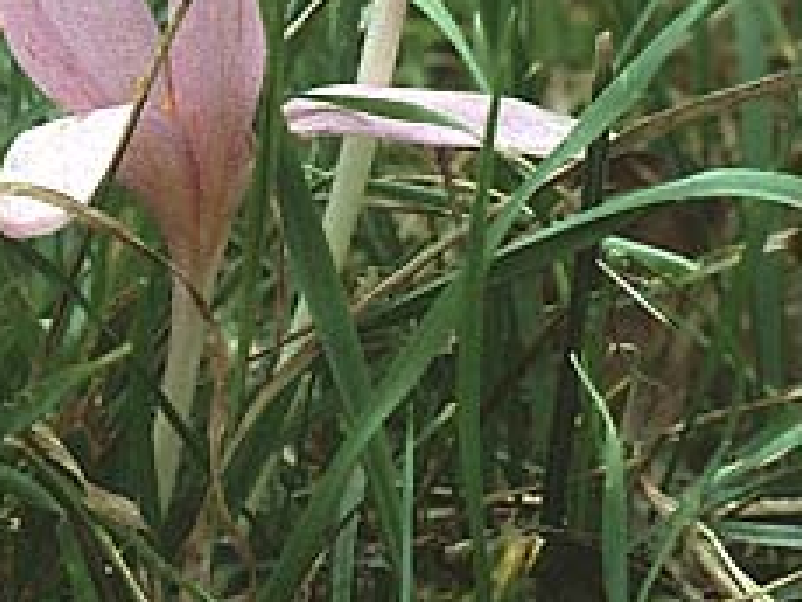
[request] what is distance of the veined petal located at (215,33) to the camera
In cm, please. Tell me briefly.
[reply] That's 47.5 cm.
[request] Check whether the distance from the camera to the wilted petal located at (429,131) exceeds 110 cm.
[reply] No
[request] Checking: how far is the white flower stem located at (376,75) from my camera right now? In cm, please. Tell me briefly.
[reply] 49.6 cm or so.
[request] how far away is the point at (436,439) from the camera in this shot
In cm, please. Tell me briefly.
[reply] Roughly 53.2 cm.
[request] How far does the camera sit from the point at (22,593)? In cm, please. Tell me briefly.
[reply] I'd say 51.4 cm.
[request] Tell me the distance between the camera and the point at (145,554). In cm, please. Tell me briefly.
[reply] Maybe 49.0 cm.
[request] please estimate depth for the point at (432,554)
In cm, please. Tell me briefly.
[reply] 53.5 cm.
